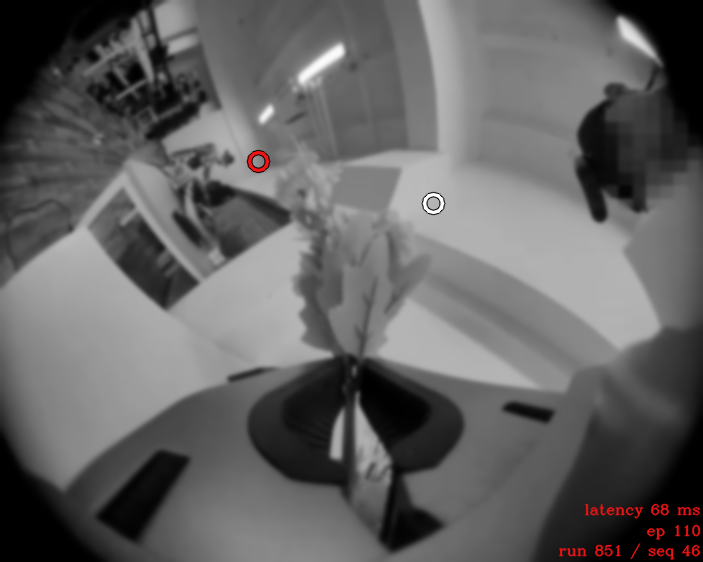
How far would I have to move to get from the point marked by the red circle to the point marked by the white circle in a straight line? around 218.3 inches
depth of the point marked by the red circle around 158.1 inches
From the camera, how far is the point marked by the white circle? around 26.9 inches
